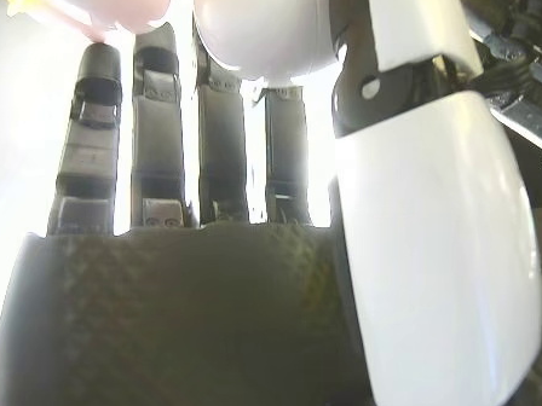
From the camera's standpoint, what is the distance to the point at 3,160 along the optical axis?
33.0cm

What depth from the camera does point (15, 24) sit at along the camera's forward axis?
0.980 feet

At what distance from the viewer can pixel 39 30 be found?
30.5 cm

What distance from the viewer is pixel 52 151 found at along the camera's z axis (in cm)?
34.1

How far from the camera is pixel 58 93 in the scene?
1.071 ft

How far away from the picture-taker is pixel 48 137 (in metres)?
0.336

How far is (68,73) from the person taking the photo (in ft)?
1.063

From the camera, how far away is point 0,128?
0.321 m

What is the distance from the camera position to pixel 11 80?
0.311 meters

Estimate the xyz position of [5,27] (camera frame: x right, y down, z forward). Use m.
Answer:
(-0.205, -0.136, 0.297)
